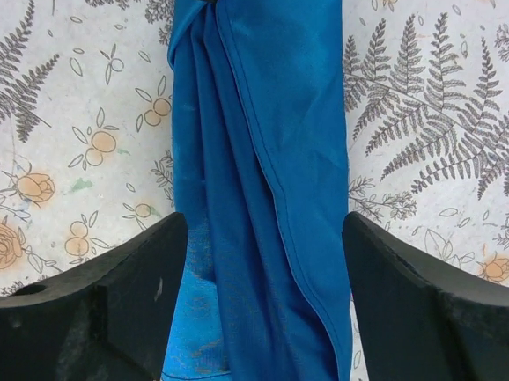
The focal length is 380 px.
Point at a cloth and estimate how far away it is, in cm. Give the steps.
Pixel: (261, 328)
Endpoints: (175, 169), (347, 169)
Span in the image = 347 − 175 = 172 px
Real span ≈ 9.2 cm
Distance = focal length × real span ÷ span in the image = 380 × 9.2 ÷ 172 = 20.3 cm
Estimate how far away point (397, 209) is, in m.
0.233
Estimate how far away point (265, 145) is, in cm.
19.0
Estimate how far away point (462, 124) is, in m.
0.230
